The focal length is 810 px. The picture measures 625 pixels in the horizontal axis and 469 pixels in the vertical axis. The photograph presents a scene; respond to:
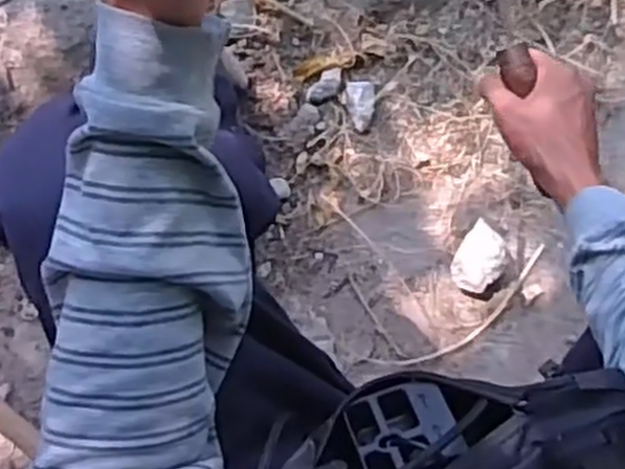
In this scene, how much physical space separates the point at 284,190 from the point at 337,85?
14.0cm

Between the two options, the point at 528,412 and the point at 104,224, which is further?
the point at 528,412

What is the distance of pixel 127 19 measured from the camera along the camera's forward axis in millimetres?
352

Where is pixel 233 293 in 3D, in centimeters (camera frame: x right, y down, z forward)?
(-4.3, 3.2, 43.8)

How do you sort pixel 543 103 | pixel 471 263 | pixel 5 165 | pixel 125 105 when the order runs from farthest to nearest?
pixel 471 263 > pixel 543 103 > pixel 5 165 > pixel 125 105

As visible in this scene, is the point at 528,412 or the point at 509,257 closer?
the point at 528,412

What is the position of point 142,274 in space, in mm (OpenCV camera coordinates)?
(-79, 19, 377)

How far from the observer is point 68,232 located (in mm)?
394

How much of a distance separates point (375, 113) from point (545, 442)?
22.97 inches

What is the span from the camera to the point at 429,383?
0.47 meters

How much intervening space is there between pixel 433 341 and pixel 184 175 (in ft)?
2.07

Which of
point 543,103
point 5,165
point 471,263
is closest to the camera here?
point 5,165

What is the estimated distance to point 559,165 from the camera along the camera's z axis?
0.64 metres

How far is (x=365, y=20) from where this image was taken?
0.95 meters

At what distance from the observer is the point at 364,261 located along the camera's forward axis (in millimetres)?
975

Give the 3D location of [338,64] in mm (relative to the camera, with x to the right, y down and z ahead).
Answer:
(31, -202, 958)

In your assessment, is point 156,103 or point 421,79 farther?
point 421,79

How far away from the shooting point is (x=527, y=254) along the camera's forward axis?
0.95 metres

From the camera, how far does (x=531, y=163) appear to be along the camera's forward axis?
0.65 metres

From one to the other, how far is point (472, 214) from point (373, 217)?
118 millimetres

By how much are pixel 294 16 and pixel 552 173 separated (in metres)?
0.44

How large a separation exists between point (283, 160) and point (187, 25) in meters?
0.62

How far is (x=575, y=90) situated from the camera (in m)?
0.66
